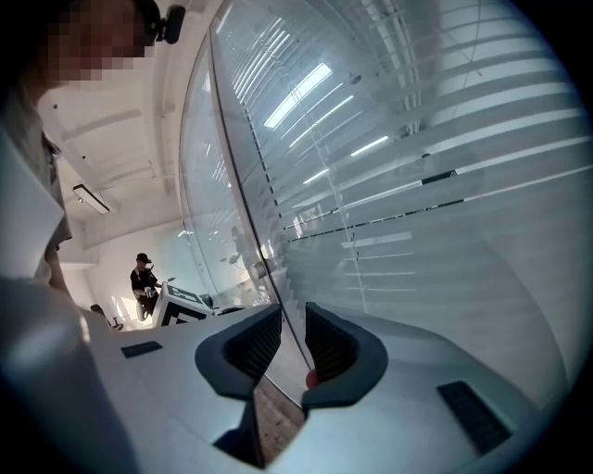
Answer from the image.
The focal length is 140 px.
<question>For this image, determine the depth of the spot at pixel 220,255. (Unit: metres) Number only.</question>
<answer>0.568</answer>
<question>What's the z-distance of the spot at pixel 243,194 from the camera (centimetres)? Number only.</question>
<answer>25.2</answer>
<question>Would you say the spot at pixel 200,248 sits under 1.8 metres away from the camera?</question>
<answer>yes</answer>
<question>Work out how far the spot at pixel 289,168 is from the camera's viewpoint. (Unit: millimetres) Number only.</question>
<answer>181</answer>
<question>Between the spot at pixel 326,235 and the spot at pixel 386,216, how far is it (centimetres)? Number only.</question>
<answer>7.5</answer>
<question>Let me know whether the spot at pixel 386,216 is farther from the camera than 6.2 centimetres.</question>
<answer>yes</answer>
